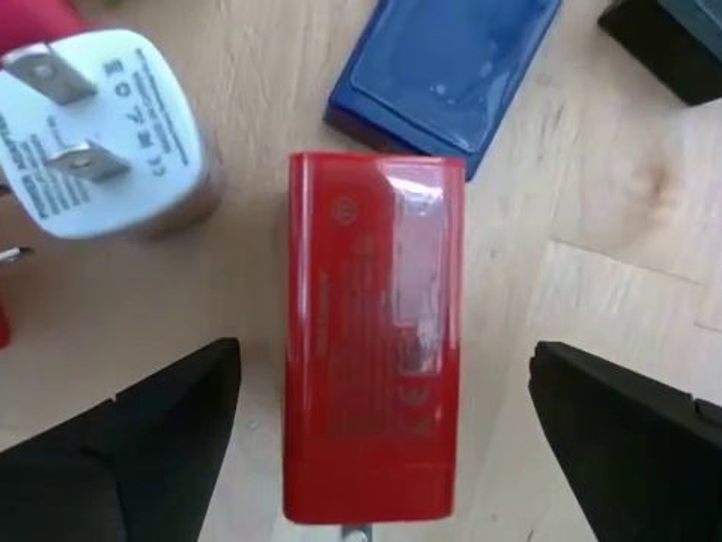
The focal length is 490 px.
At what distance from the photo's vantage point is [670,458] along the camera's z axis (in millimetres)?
68

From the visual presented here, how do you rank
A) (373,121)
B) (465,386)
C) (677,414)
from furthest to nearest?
(465,386), (373,121), (677,414)

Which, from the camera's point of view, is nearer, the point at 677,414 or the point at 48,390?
the point at 677,414

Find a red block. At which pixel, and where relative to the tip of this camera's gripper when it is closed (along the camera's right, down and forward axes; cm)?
(375, 347), offset (-0.2, -0.7, -3.1)

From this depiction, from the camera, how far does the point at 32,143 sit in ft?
0.237

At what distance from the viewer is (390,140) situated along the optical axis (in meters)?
0.103

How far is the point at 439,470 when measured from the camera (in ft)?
0.264

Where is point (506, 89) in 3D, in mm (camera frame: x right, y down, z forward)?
(31, -38, 103)

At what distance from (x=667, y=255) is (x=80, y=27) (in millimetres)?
148

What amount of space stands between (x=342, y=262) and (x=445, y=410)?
30 mm

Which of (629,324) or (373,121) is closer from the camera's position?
(373,121)

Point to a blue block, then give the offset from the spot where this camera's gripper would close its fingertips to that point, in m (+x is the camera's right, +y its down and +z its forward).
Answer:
[444, 76], offset (0.013, -0.059, -0.009)

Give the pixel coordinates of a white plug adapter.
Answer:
(98,143)

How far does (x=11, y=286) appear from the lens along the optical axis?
10.4 cm

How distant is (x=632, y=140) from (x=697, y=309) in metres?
0.049

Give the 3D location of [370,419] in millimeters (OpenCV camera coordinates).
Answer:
(2, 24, 78)

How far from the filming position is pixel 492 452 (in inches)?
4.99

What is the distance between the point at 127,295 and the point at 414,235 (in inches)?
2.78

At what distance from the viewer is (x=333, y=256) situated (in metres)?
0.076

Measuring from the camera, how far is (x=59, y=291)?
10.6 centimetres
